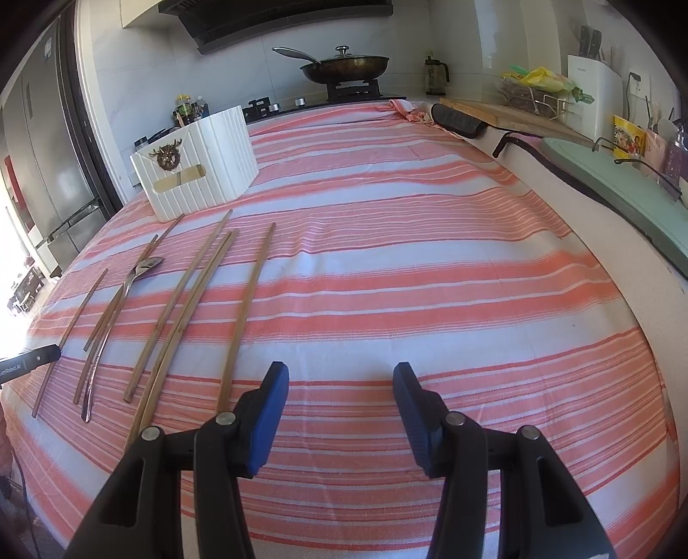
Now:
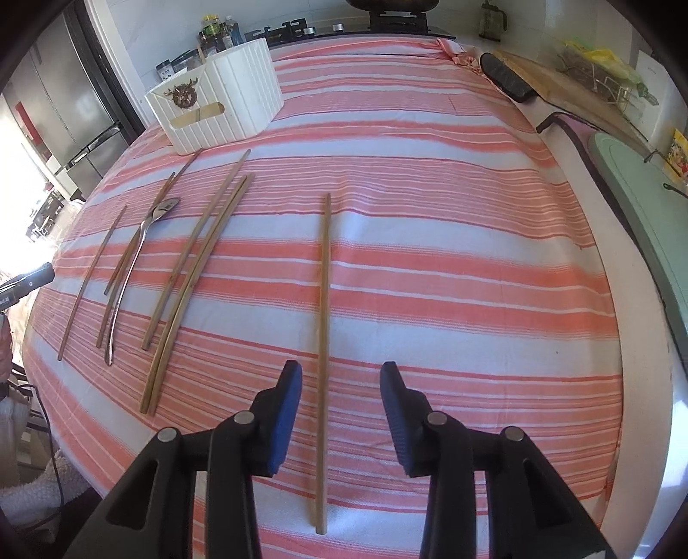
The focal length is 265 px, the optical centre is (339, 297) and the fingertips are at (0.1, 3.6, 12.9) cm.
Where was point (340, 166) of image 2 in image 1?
[321, 214]
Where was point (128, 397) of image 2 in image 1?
[108, 456]
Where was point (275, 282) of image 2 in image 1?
[272, 319]
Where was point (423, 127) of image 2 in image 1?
[392, 174]
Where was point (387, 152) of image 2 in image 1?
[363, 197]
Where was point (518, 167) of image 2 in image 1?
[485, 189]
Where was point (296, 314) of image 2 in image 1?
[300, 345]
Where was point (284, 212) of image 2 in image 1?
[272, 257]
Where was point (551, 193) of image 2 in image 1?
[520, 201]
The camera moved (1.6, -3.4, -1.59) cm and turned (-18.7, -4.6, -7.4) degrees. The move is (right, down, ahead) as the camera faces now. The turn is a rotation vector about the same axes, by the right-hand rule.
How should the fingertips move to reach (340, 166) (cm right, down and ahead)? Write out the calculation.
Match in image 1: (321, 214)
Lens distortion: too large to triangulate
Depth by eye ≈ 22.2 cm
Right of the camera ≈ 0.1 cm
Down from the camera ≈ -12.0 cm
From the fingertips = (right, down, depth) - fingertips = (0.1, -12.0, 22.2) - (0.1, 3.6, 12.9) = (0.0, -15.6, 9.3) cm
Between the fingers? no
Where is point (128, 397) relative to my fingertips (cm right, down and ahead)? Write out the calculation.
Match in image 1: (108, 456)
Lens distortion: too large to triangulate
Depth by eye ≈ 14.7 cm
Right of the camera ≈ -16.6 cm
Down from the camera ≈ 7.9 cm
From the fingertips = (right, down, depth) - fingertips = (-16.6, 7.9, 14.7) - (0.1, 3.6, 12.9) = (-16.7, 4.3, 1.8) cm
Between the fingers? no
